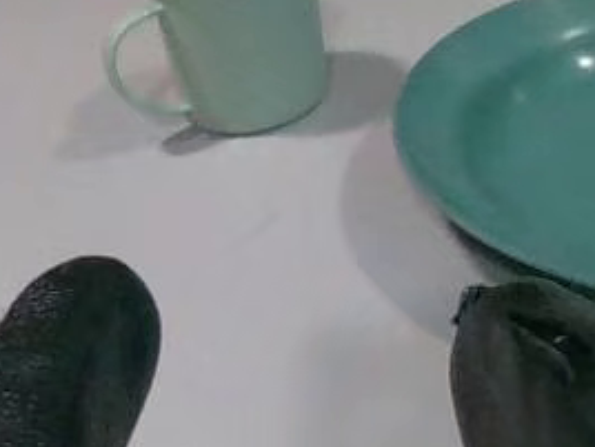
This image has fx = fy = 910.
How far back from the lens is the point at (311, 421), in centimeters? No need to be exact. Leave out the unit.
28
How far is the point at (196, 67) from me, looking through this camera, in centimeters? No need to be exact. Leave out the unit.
41
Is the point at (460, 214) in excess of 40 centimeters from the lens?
No.
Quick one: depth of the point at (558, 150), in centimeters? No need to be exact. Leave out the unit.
37
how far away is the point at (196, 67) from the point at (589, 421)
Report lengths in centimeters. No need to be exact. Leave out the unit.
35
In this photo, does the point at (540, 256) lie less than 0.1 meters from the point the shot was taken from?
No.
